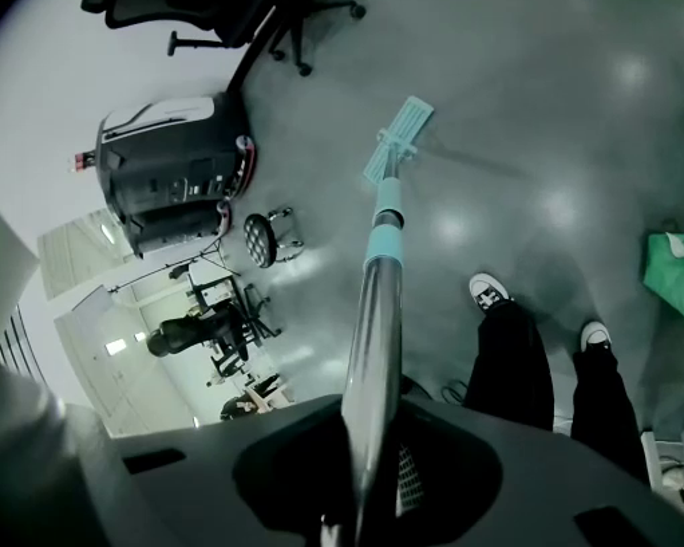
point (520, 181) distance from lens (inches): 18
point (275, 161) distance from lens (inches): 49
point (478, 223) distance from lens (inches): 23
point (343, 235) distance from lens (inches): 41
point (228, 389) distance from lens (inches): 215
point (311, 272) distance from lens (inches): 53
